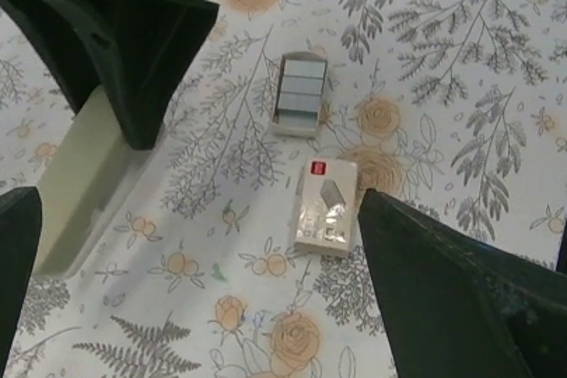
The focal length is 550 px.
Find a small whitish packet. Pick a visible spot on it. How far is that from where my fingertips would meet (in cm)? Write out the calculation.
Where the fingertips would meet: at (200, 201), depth ≈ 14.9 cm
Small whitish packet: at (326, 186), depth ≈ 31.8 cm
Forward = object depth - fingertip depth = 31.8 - 14.9 = 16.9 cm
Right of the fingertips ≈ 7.1 cm
Down from the fingertips ≈ 1.2 cm
Straight-line distance = √(forward² + right² + down²) = √(16.9² + 7.1² + 1.2²) = 18.4 cm
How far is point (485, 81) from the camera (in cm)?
34.7
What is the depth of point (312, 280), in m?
0.314
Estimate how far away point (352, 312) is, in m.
0.302
